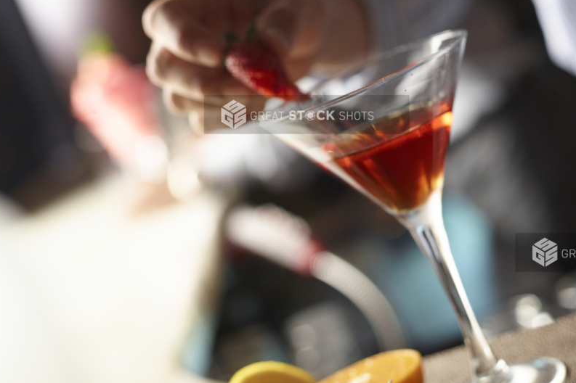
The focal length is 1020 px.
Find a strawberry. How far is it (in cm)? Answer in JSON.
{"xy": [258, 67], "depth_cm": 49.4}
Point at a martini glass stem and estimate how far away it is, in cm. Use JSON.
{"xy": [451, 281], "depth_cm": 46.9}
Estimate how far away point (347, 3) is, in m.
0.642
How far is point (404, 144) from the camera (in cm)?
47.4
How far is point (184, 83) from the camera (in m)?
0.540
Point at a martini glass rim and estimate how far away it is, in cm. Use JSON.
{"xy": [379, 58], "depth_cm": 52.0}
